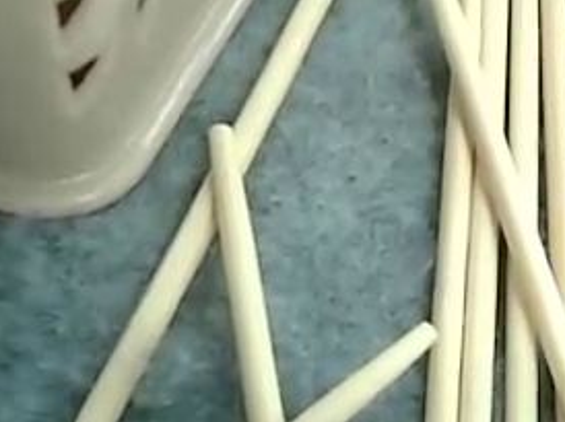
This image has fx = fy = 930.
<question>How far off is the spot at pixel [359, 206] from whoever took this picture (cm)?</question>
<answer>18.8 cm</answer>
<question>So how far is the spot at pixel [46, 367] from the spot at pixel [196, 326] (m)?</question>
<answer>0.027 m</answer>
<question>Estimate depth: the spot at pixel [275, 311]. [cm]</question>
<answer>17.7 cm</answer>
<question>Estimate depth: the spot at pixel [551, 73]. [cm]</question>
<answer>20.9 cm</answer>
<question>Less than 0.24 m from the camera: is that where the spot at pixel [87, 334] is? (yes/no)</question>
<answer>yes</answer>
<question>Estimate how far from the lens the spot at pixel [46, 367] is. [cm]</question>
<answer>16.9 cm</answer>
